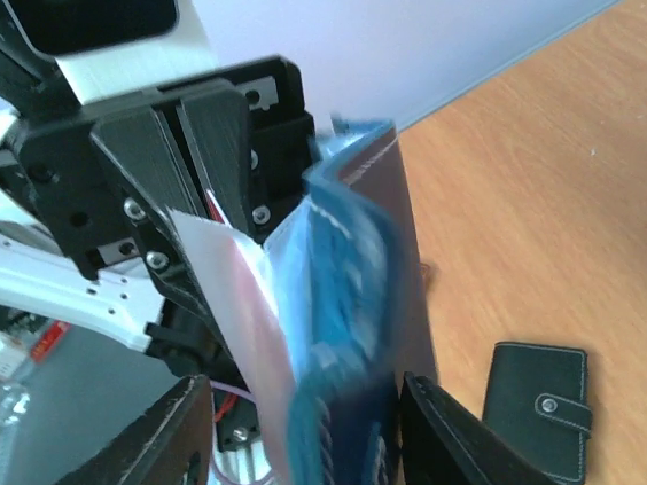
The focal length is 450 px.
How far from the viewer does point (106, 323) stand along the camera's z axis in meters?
0.41

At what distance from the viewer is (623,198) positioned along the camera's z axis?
452 mm

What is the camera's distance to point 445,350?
44.9 cm

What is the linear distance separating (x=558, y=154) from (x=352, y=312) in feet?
1.70

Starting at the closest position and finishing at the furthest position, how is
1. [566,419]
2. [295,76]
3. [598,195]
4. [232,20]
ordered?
[295,76] < [566,419] < [598,195] < [232,20]

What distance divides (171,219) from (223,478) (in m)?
0.45

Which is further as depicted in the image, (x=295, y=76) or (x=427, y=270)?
(x=427, y=270)

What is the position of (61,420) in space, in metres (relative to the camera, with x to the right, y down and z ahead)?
(-0.392, 0.266, 0.652)

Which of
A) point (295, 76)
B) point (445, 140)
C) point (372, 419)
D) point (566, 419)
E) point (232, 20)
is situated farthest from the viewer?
point (445, 140)

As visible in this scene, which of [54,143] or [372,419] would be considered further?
[54,143]

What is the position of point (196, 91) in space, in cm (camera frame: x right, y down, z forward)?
(-4.0, -4.7, 13.9)

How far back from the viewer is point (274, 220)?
0.544 feet

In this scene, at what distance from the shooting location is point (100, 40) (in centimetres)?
12.6

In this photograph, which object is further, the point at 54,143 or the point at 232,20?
the point at 232,20

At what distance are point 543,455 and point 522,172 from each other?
306 millimetres

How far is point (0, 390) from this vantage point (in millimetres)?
713

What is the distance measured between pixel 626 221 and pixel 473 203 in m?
0.15

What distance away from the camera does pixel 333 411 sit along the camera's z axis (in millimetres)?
77

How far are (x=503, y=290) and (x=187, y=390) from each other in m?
0.43

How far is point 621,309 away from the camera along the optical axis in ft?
1.31

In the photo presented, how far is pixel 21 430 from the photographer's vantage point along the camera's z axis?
68.3cm

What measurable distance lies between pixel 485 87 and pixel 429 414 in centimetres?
64.2

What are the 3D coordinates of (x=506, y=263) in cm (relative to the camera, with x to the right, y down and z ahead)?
(18.8, 2.1, 47.2)
